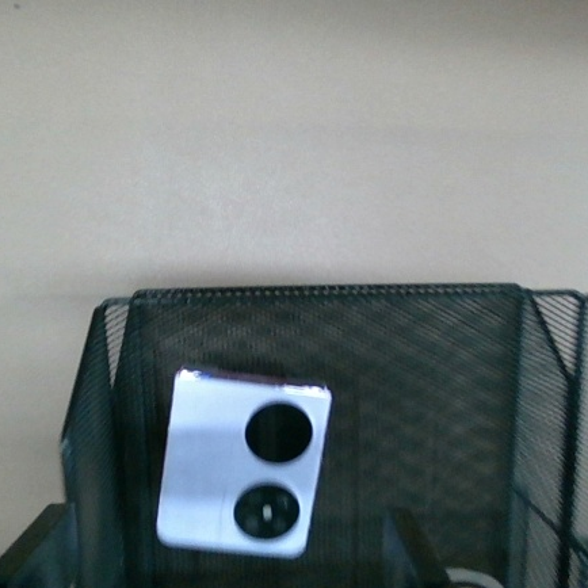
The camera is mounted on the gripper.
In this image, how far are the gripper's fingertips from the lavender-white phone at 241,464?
about 0.083 m
